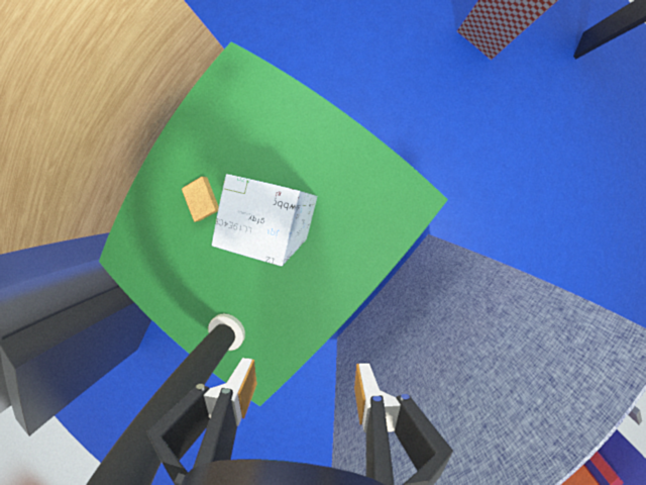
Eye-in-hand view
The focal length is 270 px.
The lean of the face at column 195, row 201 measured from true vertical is 90 degrees.
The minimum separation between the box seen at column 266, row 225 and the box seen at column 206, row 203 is 10.7 cm.
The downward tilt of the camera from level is 81 degrees.
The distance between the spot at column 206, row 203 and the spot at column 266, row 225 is 29.7 cm.
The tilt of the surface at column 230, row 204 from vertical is 90 degrees.
